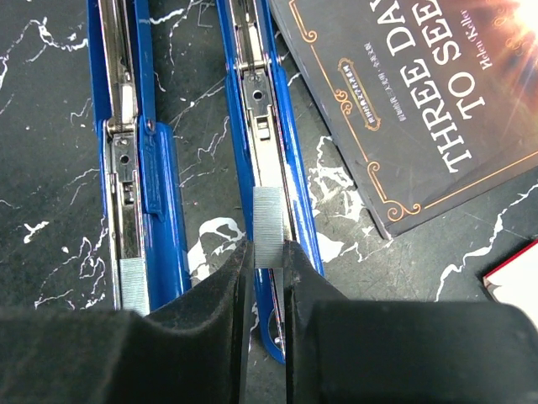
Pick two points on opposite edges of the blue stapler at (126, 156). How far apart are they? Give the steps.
Actual size ≈ 3.6 cm
Edges: (100, 159), (174, 151)
Size in the image = √((174 − 100)² + (159 − 151)²) = 74 px
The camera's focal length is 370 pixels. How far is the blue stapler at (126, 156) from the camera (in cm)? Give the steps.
Depth = focal length × actual size ÷ size in the image = 370 × 3.6 ÷ 74 = 18.0 cm
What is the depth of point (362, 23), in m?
0.180
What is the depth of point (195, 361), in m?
0.051
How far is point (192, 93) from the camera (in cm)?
19.3
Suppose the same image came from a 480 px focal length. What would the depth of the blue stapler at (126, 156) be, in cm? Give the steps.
Depth = focal length × actual size ÷ size in the image = 480 × 3.6 ÷ 74 = 23.4 cm
